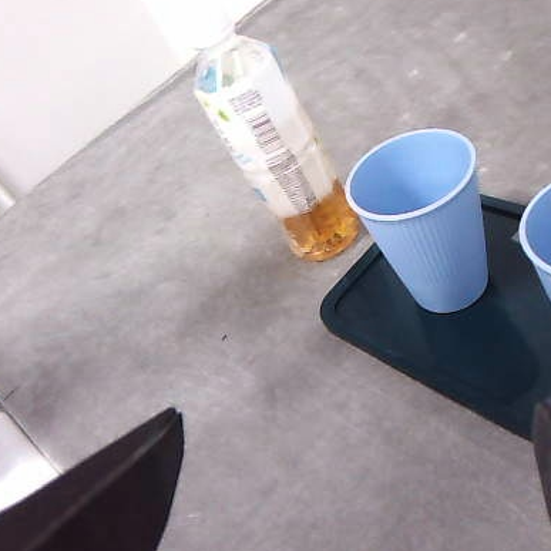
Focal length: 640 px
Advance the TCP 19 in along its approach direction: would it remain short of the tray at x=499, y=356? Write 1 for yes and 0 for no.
0
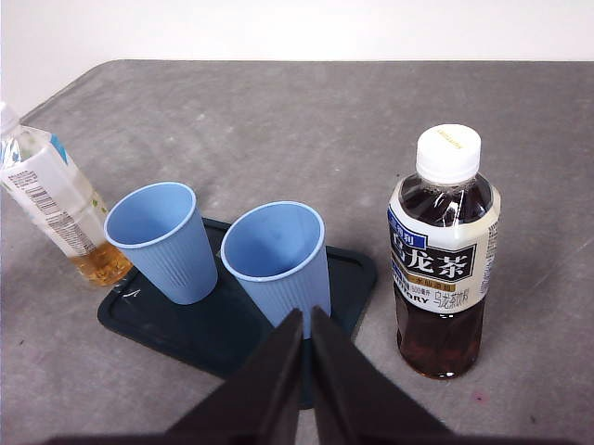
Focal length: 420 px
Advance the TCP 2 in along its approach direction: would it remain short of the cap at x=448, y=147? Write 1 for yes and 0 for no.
1
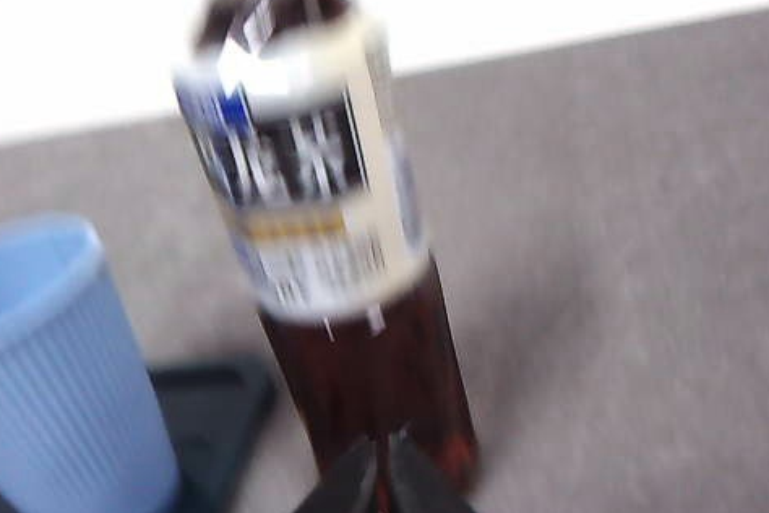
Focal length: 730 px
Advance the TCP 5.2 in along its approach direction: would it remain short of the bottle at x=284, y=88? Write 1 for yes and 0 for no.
0
